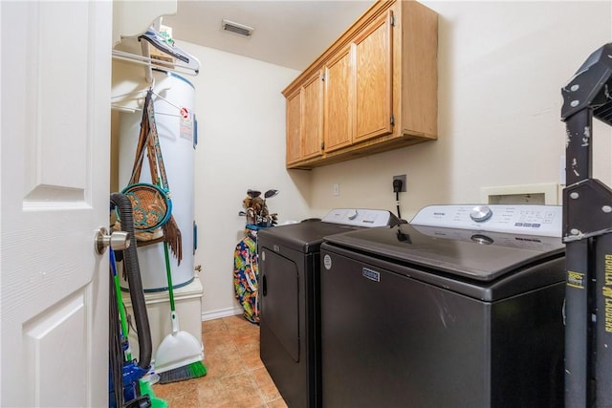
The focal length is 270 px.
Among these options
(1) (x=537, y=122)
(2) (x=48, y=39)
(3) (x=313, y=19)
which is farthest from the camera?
(3) (x=313, y=19)

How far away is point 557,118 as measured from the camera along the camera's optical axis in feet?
3.77

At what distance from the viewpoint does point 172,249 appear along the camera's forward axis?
180cm

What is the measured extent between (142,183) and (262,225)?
1184 millimetres

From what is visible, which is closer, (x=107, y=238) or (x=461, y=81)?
(x=107, y=238)

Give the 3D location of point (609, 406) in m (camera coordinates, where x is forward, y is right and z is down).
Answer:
(0.48, 0.55, 0.37)

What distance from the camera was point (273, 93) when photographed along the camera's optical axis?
287 cm

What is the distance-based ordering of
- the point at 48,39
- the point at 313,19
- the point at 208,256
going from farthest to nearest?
the point at 208,256 → the point at 313,19 → the point at 48,39

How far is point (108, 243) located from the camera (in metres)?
0.72

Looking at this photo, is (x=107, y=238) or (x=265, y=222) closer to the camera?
(x=107, y=238)

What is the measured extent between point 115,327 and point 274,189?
196 cm

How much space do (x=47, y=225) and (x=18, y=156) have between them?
13 cm

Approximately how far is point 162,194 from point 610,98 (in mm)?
1808

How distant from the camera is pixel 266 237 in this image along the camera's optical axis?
1662 mm

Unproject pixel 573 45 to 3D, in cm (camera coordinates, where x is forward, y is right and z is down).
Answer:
(111, 112, -66)

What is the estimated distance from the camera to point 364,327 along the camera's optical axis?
0.89 m

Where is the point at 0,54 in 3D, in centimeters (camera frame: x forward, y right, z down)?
(36, -41, -20)

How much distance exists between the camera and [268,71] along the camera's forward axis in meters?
2.85

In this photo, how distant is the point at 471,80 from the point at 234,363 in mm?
2309

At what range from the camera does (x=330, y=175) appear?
8.89 feet

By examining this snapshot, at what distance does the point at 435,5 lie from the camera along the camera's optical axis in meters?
1.66

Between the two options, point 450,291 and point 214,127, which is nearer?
point 450,291

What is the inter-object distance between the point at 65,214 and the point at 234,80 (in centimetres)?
250
